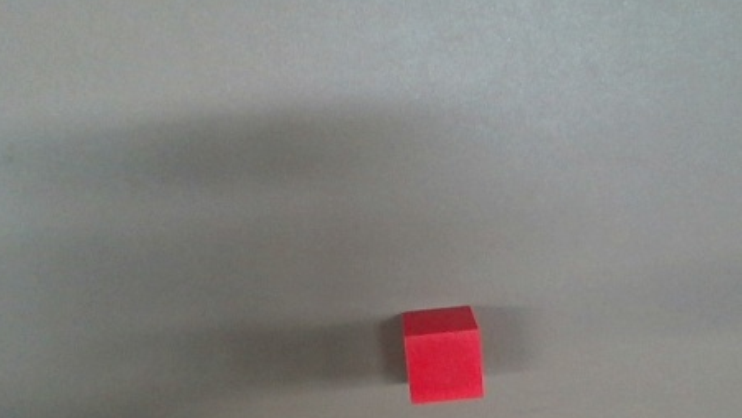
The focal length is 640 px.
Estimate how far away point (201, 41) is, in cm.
28.5
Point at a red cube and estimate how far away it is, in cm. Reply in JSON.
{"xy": [443, 338], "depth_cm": 29.8}
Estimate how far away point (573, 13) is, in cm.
28.4
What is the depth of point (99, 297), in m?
0.320
